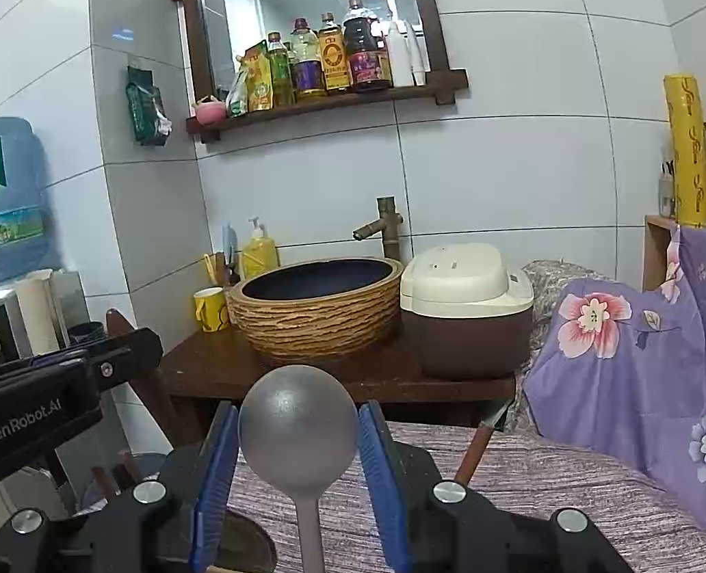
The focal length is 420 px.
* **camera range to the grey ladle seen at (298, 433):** 0.112 meters
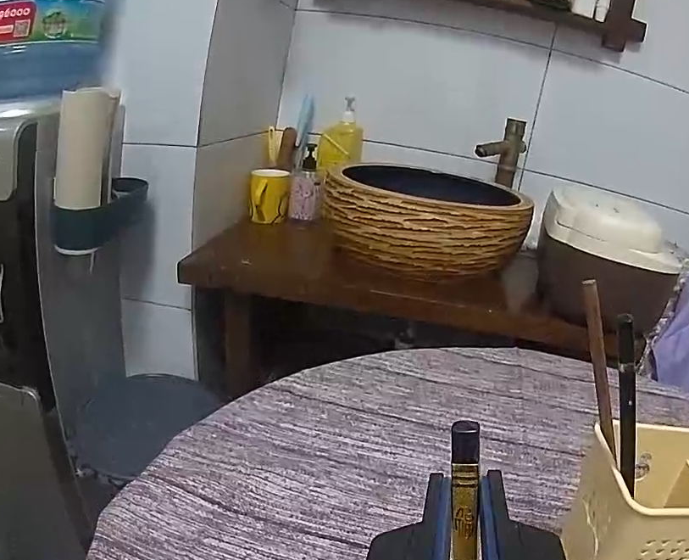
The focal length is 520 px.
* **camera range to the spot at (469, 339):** 0.886 meters
